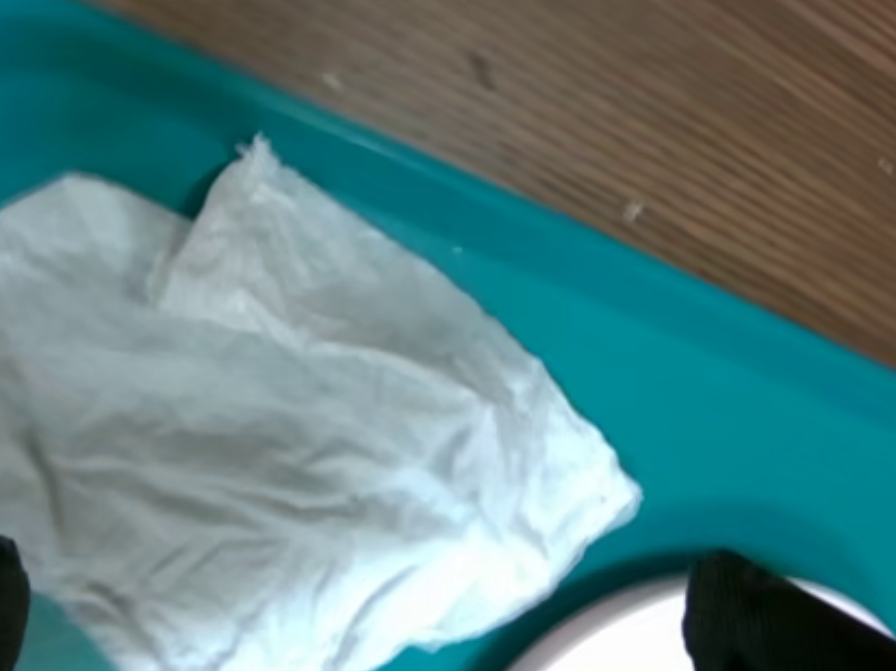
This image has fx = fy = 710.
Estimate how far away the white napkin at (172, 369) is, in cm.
19.4
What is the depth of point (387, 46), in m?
0.19
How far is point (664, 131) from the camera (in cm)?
20.7
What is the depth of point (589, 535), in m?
0.21
